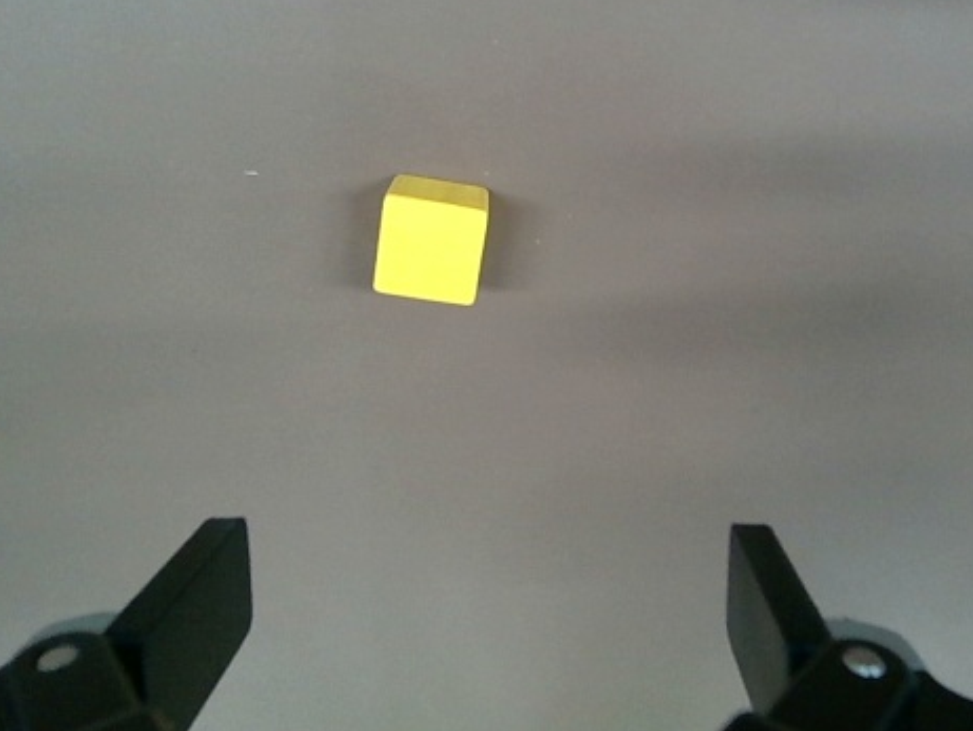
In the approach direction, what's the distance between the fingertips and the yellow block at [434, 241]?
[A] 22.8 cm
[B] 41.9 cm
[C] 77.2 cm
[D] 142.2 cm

A

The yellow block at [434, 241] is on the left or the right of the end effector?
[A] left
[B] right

A

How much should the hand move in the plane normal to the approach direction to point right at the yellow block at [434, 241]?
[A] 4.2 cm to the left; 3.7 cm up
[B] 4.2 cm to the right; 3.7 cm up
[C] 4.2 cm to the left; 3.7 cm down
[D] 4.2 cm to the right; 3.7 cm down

A

